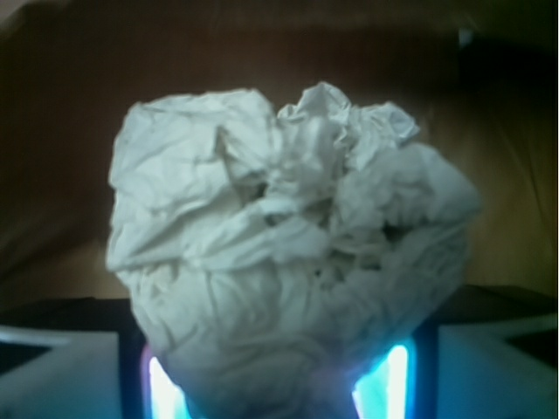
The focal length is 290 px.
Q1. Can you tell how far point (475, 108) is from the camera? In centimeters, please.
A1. Around 10.6 cm.

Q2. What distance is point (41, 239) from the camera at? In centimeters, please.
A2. Somewhere near 12.4 cm.

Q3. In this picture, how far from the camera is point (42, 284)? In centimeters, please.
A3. It's about 12.9 cm away.

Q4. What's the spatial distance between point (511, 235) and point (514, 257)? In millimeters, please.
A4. 9 mm

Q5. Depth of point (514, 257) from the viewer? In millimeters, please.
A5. It's 100 mm away.

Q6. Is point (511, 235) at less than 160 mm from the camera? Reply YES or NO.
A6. YES

